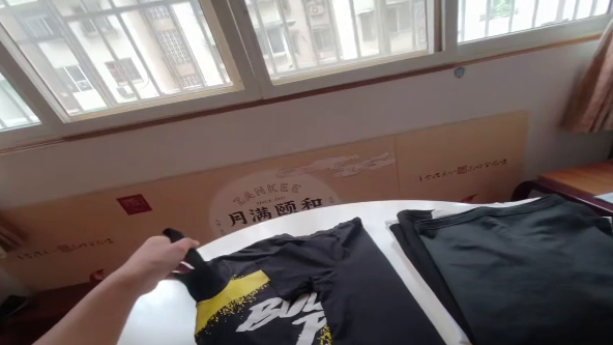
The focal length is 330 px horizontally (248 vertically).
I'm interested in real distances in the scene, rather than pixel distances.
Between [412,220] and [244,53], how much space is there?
1.035 meters

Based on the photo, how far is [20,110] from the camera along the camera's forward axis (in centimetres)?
166.4

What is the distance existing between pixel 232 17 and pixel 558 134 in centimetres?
146.6

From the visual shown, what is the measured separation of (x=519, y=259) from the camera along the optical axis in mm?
373

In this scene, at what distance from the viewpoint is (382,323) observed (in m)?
0.350

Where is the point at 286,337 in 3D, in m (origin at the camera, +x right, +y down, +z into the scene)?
(-0.026, 0.271, 0.363)

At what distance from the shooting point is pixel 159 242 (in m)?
0.432

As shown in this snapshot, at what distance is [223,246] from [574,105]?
5.374ft

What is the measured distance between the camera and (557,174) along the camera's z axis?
1351mm

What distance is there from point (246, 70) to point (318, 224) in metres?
0.869

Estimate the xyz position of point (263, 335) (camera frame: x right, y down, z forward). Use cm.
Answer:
(-5.7, 27.5, 37.4)

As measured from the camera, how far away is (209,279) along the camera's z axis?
477mm

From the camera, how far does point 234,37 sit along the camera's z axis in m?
1.280

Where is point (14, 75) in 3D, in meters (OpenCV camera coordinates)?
(-0.934, -0.391, 1.220)

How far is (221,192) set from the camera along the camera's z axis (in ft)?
4.622

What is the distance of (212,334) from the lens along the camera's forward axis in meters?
0.386
